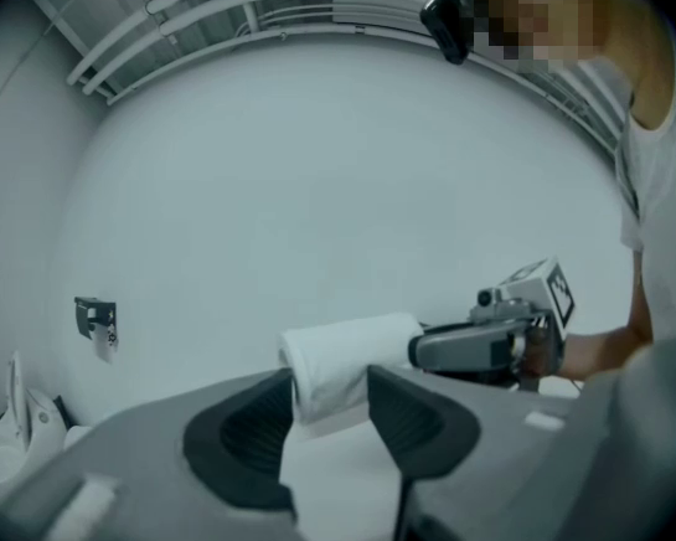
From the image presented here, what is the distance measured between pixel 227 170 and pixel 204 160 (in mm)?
119

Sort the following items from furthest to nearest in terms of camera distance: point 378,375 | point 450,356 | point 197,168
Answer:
point 197,168 → point 450,356 → point 378,375

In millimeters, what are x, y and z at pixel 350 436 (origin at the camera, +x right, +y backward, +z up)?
(38, -358, -395)

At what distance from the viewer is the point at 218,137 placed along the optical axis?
0.49m

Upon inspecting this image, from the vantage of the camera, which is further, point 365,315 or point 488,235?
point 488,235

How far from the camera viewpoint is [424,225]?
462 mm

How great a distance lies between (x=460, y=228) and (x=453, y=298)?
192mm

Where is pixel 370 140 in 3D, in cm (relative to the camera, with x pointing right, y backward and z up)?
(10.2, -50.0, 38.8)

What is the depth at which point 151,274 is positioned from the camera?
0.40 metres

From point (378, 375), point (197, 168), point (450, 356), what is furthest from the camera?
point (197, 168)

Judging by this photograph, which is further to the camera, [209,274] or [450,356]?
[209,274]

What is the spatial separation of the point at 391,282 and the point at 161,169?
848mm

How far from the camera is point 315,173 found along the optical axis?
0.47m

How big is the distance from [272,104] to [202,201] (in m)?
0.43

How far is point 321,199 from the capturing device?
0.46 meters

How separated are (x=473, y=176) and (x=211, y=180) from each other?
808 mm

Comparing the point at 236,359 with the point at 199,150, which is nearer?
the point at 236,359

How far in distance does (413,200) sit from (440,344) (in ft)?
1.45

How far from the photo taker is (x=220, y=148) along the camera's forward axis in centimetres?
47.8

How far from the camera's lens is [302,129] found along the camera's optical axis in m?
0.50

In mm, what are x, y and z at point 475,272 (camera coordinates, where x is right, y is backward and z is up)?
(371, -450, -3)

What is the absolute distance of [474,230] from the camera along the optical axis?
47.0cm

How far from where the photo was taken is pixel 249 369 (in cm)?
37.5
